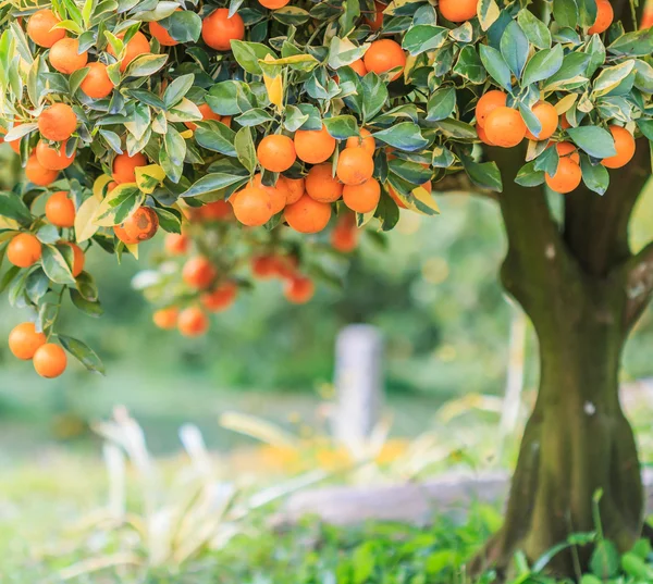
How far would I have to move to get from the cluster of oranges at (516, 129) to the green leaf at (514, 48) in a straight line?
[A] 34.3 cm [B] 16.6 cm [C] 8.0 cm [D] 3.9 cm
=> C
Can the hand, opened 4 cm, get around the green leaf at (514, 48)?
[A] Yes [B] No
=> A
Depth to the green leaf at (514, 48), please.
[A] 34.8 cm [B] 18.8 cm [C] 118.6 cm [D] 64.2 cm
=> C
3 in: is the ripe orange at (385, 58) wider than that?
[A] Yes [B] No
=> B
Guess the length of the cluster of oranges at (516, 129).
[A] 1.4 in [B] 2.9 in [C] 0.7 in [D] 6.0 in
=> D
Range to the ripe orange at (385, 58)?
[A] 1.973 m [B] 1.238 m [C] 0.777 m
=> B
